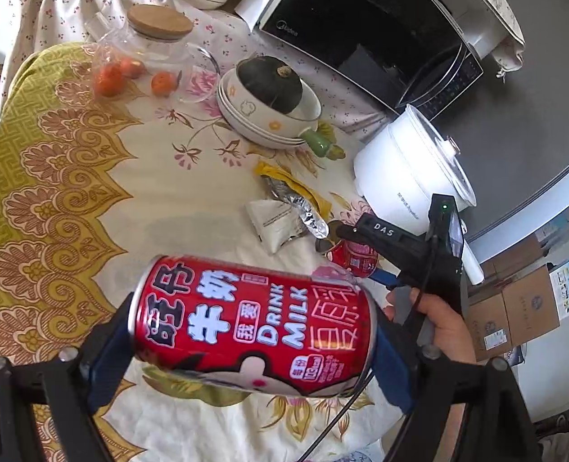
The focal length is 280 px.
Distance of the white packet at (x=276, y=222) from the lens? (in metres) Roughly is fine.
0.33 m

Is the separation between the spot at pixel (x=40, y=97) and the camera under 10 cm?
no

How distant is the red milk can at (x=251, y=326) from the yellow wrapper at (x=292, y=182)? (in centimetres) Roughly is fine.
29 cm

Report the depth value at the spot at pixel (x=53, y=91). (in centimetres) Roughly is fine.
22 cm

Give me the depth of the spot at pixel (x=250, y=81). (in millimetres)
333 mm

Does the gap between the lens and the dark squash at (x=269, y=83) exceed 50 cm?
no

